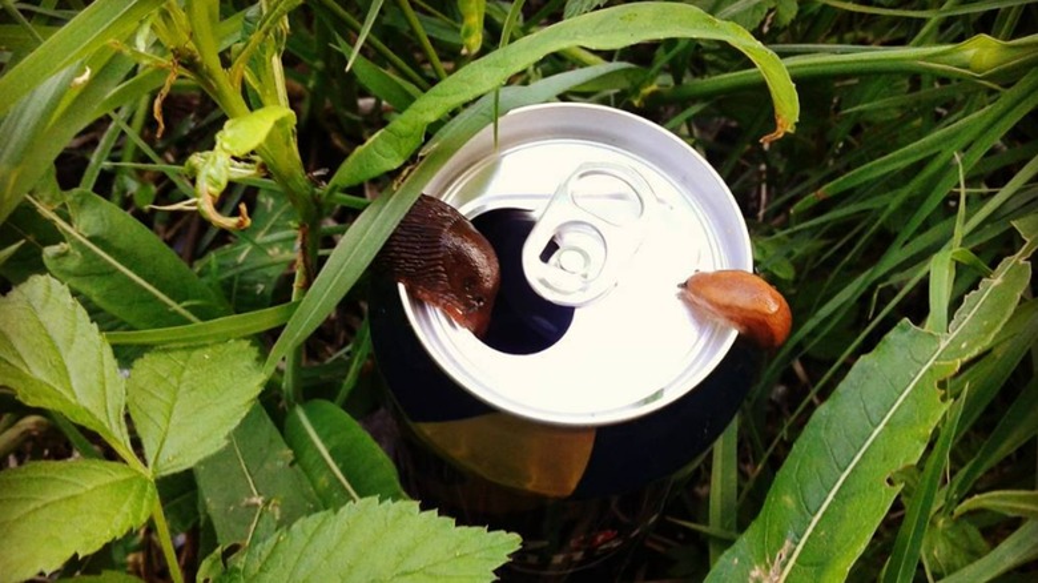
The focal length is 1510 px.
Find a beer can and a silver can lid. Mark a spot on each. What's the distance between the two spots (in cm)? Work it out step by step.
Beer can: at (570, 336), depth: about 23.9 cm
Silver can lid: at (594, 261), depth: about 24.3 cm
Offset in the image plane: about 1.2 cm
Depth offset = 24.3 - 23.9 = 0.4 cm
Straight-line distance = sqrt(offset in the image plane^2 + depth offset^2) = sqrt(1.2^2 + 0.4^2) = 1.3 cm
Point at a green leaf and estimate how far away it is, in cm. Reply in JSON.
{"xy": [402, 201], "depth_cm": 24.3}
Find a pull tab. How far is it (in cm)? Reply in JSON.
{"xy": [587, 233], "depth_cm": 24.5}
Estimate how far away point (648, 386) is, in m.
0.237
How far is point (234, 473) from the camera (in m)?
0.268
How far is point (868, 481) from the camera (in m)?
0.245
